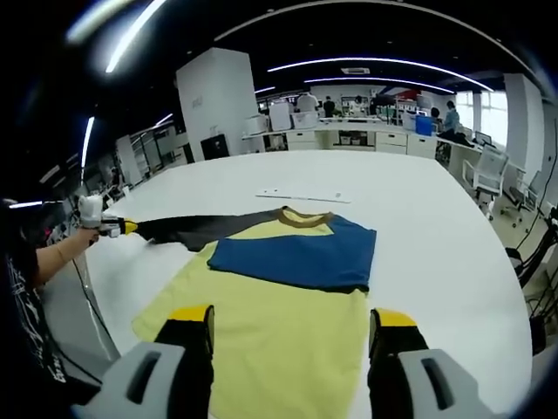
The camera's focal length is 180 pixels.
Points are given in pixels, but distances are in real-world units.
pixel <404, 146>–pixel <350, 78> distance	474 cm
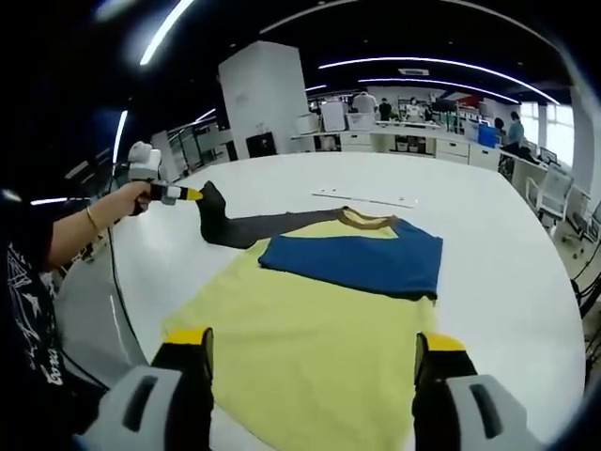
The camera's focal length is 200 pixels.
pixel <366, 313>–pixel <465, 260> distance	20 cm
